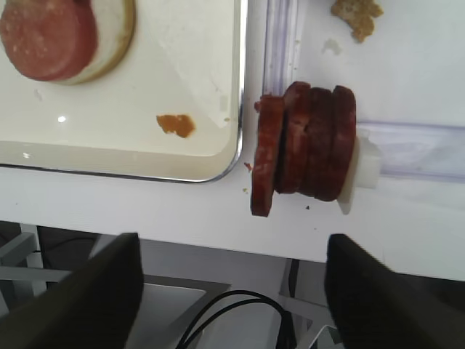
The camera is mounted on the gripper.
<question>Say the move that gets the fingers lined up with the tray at (237,94). Reply in plain English.</question>
<answer>Needs 0.3 cm right and 3.3 cm up to point at the tray at (237,94).</answer>
<question>How much more forward travel do the fingers need to be level with the tray at (237,94)? Reply in plain English.</question>
<answer>12.4 cm forward.</answer>
